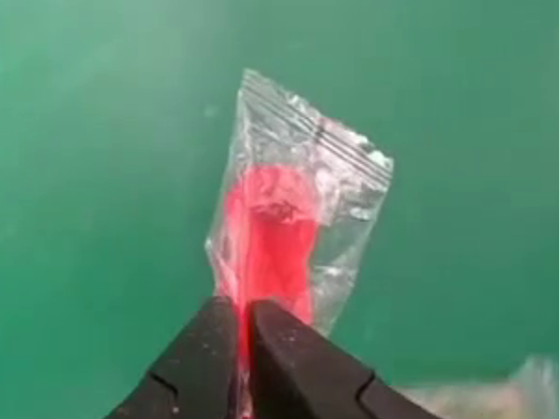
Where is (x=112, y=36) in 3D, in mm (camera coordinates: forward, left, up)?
(136, 39, 40)

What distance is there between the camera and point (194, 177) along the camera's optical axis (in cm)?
14.2

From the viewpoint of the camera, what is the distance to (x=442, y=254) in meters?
0.160

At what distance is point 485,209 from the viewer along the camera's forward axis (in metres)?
0.164

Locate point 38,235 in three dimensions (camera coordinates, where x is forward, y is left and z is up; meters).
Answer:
(0.131, 0.055, -0.006)

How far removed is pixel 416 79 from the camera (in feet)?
0.521

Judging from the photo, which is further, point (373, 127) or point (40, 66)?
point (373, 127)

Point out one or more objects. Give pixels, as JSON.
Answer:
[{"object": "clear wrapper", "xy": [286, 224]}, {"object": "red candy", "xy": [243, 293]}]

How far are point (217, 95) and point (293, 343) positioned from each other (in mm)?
75

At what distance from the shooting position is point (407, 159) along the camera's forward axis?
0.518 feet

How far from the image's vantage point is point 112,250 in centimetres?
13.6

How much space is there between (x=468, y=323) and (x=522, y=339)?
1.6 centimetres

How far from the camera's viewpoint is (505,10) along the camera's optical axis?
167 millimetres

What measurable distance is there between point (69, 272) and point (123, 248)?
0.014 meters

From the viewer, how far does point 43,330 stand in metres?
0.131

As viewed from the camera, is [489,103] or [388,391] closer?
[388,391]

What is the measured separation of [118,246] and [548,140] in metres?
0.115

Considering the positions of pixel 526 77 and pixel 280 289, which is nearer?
pixel 280 289
